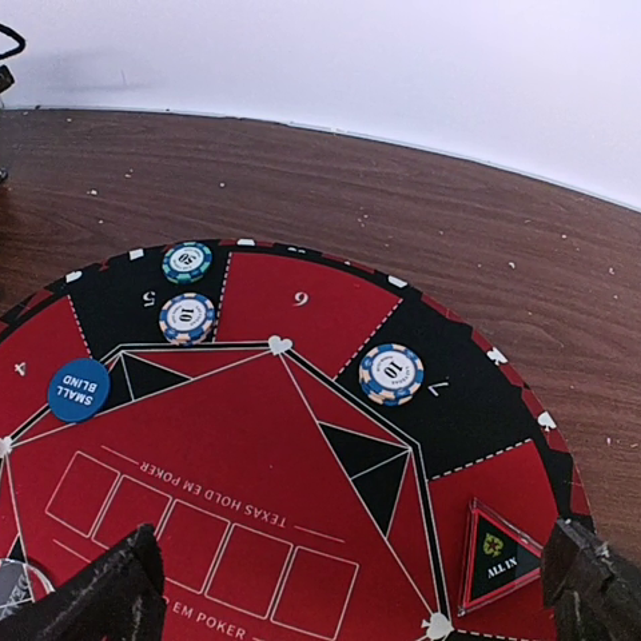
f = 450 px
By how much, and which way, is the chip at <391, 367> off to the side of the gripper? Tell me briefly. Roughly 1.0 in right for the chip at <391, 367>.
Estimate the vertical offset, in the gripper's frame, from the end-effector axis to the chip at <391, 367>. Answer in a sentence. You'd move 2.3 in down.
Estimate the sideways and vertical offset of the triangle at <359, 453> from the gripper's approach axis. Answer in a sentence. It's 0.2 in right and 3.6 in down.
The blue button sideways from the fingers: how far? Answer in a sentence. That's 7.2 in left.
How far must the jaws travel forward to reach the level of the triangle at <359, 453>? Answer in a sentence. The triangle at <359, 453> is 5.7 in ahead.
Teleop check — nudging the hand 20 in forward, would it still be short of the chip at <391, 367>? No.
